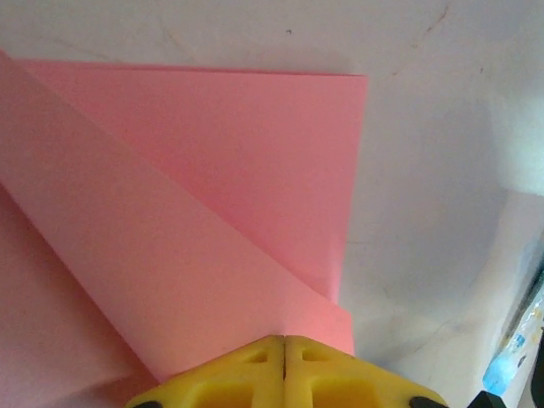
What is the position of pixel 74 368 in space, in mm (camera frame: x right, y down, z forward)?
(-35, 29, 70)

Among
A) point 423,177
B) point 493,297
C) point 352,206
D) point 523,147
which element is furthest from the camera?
point 493,297

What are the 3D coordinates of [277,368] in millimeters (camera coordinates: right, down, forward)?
(1, 31, 74)

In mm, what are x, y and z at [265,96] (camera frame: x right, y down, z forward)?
(-1, -22, 81)

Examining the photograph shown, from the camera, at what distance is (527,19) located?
0.177 metres

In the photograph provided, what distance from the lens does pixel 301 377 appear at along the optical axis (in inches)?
2.77

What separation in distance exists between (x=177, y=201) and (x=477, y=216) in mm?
179

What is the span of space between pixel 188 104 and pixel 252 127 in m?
0.015

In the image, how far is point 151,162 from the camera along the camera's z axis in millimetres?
67

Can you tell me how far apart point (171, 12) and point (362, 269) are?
0.098 m

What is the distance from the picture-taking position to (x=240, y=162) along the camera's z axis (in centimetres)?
8.0

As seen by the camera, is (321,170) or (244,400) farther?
(321,170)

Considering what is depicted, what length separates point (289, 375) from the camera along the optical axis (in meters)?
0.071

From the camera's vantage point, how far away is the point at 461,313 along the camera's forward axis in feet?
0.755

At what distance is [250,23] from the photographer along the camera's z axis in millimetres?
77

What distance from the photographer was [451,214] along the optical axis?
17.6cm

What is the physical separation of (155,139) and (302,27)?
4.2 cm

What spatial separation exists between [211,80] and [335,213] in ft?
0.172

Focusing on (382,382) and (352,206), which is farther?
(352,206)

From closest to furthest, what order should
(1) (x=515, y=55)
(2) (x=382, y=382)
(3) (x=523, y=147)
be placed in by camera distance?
(2) (x=382, y=382) → (1) (x=515, y=55) → (3) (x=523, y=147)

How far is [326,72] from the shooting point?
95 mm

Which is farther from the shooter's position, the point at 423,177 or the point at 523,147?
the point at 523,147

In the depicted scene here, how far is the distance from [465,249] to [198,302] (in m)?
0.168
